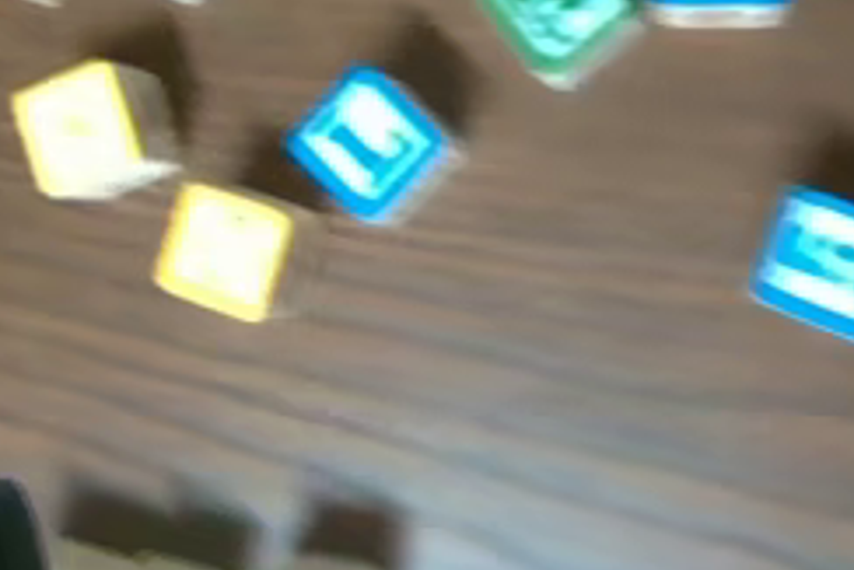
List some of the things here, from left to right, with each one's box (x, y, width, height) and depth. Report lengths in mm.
yellow letter block: [14, 59, 164, 140], 311 mm
yellow letter block: [154, 182, 161, 140], 301 mm
blue letter block: [287, 66, 168, 158], 295 mm

